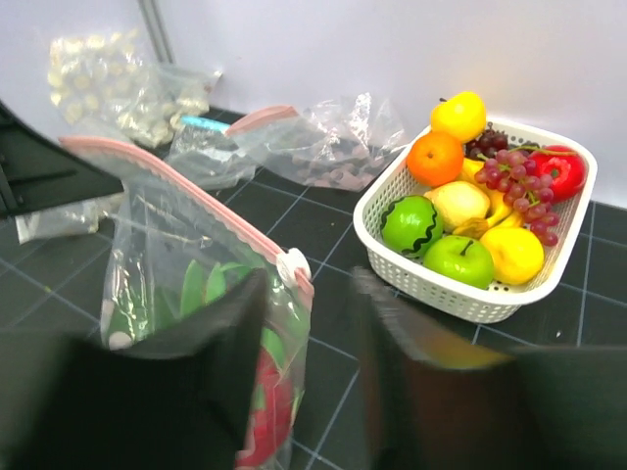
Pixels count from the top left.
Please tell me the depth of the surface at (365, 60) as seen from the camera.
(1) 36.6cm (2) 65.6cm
2
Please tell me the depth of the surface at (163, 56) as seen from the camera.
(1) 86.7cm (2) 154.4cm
1
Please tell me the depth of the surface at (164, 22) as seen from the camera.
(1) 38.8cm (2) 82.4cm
2
